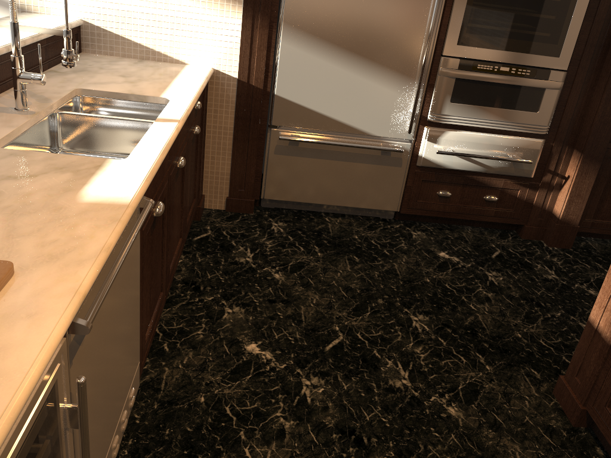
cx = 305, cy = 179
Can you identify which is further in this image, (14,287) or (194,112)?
(194,112)

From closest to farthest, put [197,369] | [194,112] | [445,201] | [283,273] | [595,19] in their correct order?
[197,369] < [194,112] < [283,273] < [595,19] < [445,201]

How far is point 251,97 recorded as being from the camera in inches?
122

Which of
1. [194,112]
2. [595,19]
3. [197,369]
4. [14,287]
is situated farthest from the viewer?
[595,19]

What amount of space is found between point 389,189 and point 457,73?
833 millimetres

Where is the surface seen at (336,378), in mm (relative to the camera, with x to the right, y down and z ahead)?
(129, 818, 2163)

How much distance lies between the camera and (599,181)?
3.41 m

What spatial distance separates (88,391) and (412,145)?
8.06 ft

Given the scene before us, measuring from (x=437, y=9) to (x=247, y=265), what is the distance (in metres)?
1.75

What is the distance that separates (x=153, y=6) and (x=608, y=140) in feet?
9.14

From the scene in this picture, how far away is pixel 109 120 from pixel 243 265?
1.10m

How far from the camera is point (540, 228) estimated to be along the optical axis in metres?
3.52

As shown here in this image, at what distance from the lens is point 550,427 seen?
207 centimetres

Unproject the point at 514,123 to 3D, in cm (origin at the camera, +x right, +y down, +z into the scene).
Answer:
(128, -34, 322)

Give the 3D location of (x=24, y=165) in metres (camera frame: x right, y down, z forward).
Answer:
(-0.82, -0.04, 1.54)

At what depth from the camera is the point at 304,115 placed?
3.17 metres

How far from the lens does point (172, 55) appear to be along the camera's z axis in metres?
3.00

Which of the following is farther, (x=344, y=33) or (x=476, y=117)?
(x=476, y=117)

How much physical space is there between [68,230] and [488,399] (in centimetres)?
178

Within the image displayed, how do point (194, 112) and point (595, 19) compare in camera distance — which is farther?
point (595, 19)

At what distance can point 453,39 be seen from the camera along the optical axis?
301cm

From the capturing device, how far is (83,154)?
2171mm

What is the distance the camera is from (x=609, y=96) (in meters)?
3.09
